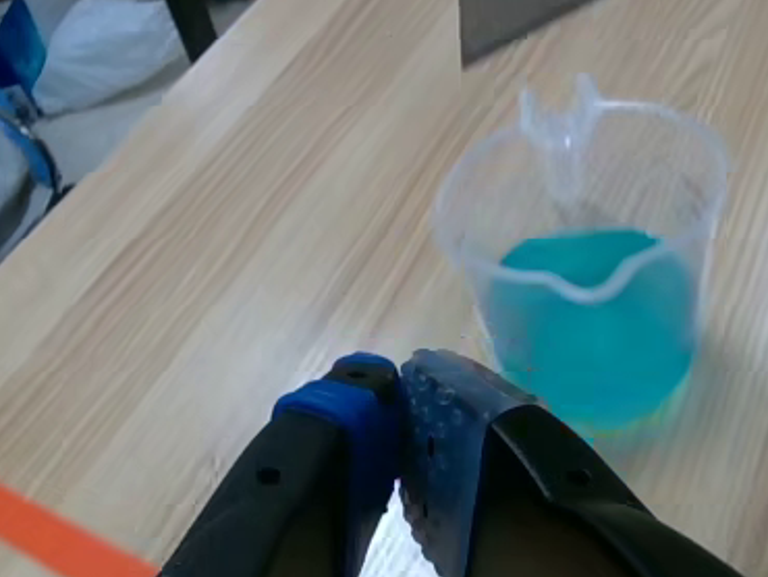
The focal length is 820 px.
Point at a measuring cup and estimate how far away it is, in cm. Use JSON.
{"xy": [573, 218], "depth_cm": 32.5}
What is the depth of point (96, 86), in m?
2.07
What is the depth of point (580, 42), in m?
0.46
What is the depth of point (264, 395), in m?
0.36
